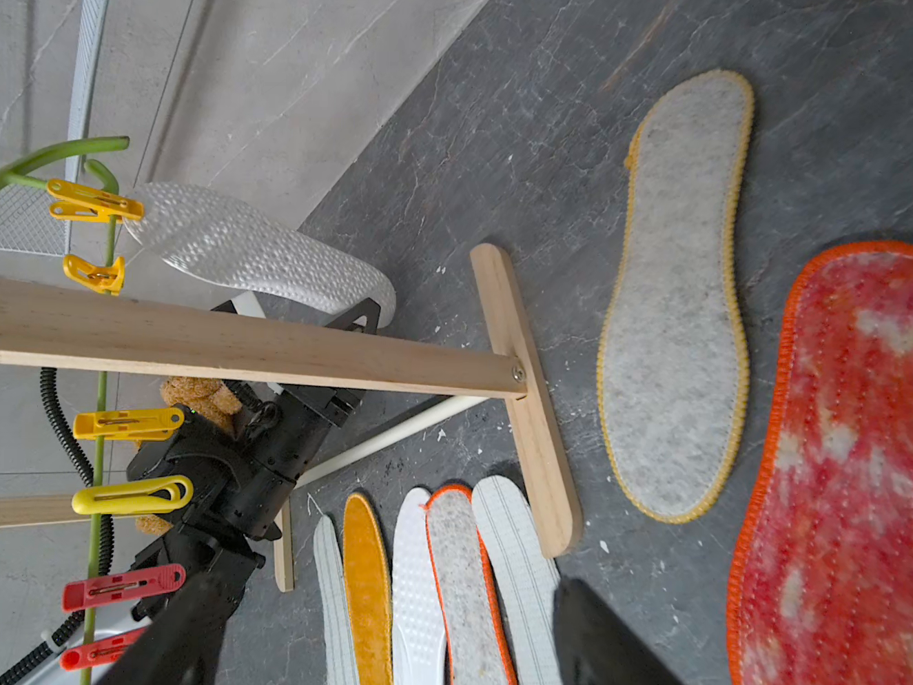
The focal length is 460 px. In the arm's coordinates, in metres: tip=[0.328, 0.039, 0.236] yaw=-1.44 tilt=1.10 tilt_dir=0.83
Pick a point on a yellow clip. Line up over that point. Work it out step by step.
Yellow clip: at (92, 203)
Where the gripper would land: (752, 533)
Offset right in the image: about -0.267 m
Offset up in the image: about 0.191 m
Image right, in the arm's axes = (cos(yaw), sin(yaw)) = (cos(-1.44), sin(-1.44)) = (0.130, -0.991)
Image up, in the arm's axes = (-sin(yaw), cos(yaw)) = (0.991, 0.130)
Move = offset right * image right + offset up * image up = -0.267 * (0.130, -0.991) + 0.191 * (0.991, 0.130) = (0.155, 0.289) m
Goal = tip + move = (0.328, 0.039) + (0.155, 0.289) = (0.483, 0.328) m
Distance to move = sqrt(0.155^2 + 0.289^2) = 0.328 m
Already lined up (within 0.02 m)? 0.328 >= 0.02, so no
